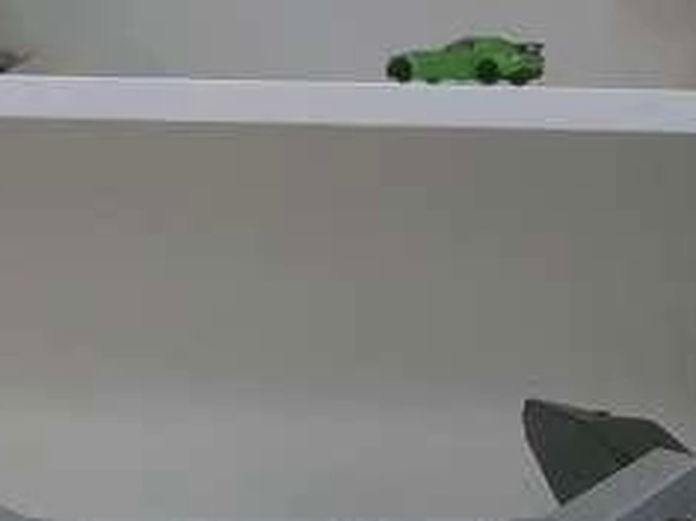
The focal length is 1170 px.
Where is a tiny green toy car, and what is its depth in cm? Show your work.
Location: (475, 57)
Opposite edges: (392, 60), (543, 60)
Apparent size = 543 − 392 = 151 px
Physical size ≈ 7.7 cm
Distance = focal length × physical size ÷ apparent size = 1170 × 7.7 ÷ 151 = 59.7 cm
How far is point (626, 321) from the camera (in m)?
0.75
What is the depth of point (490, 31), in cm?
73.7
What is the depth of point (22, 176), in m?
0.75
